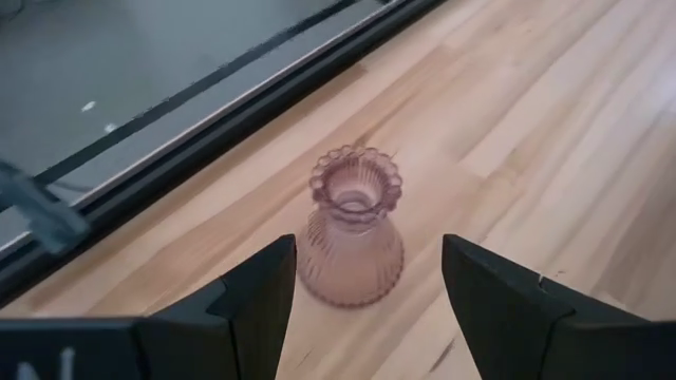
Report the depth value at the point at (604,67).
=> about 31.6 cm
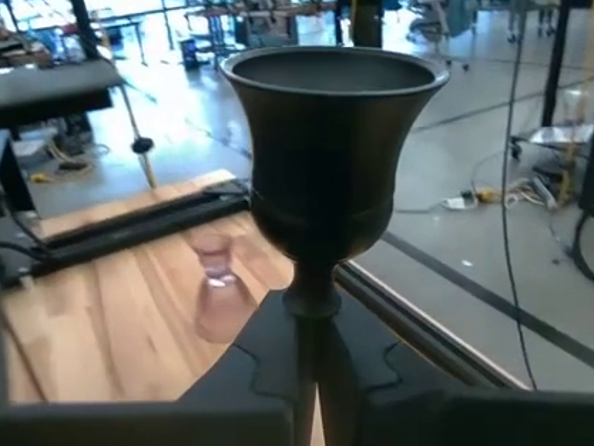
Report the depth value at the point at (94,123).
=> about 467.2 cm
